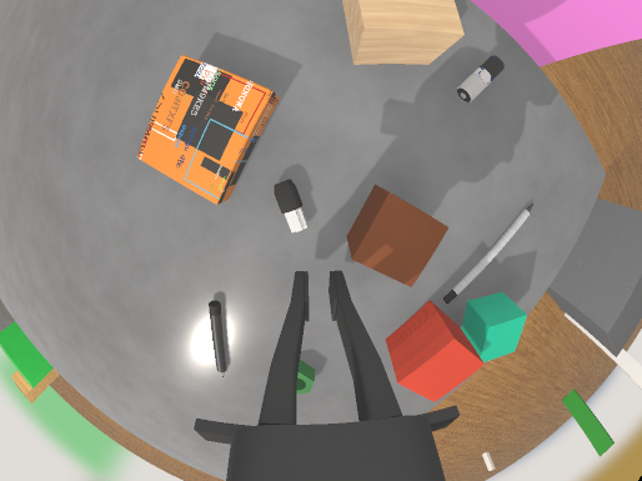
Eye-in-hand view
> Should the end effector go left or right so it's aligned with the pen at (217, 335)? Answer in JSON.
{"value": "left"}
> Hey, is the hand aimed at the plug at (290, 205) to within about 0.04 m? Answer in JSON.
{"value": false}
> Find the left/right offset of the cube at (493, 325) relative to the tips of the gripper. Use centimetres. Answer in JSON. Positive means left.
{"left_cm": -13.6}
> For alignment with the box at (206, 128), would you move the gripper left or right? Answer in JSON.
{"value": "left"}
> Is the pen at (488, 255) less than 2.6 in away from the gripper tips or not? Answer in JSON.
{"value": false}
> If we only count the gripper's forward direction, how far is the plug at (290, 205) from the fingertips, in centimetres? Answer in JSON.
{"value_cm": 1.9}
